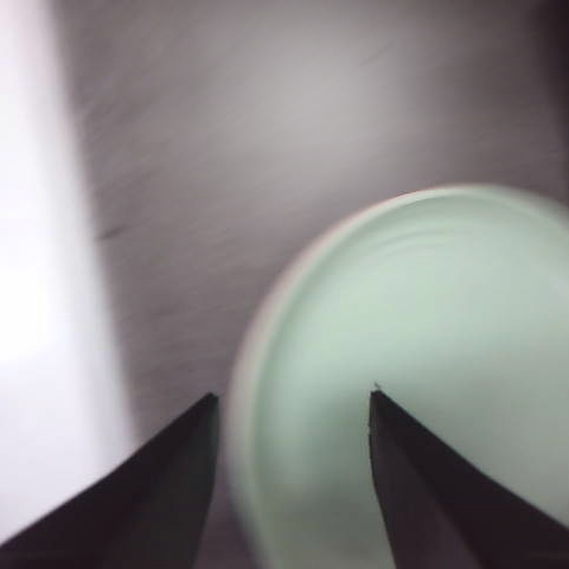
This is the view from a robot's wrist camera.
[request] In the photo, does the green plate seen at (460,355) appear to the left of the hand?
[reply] nope
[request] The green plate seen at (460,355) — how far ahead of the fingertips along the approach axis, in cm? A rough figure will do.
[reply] 12
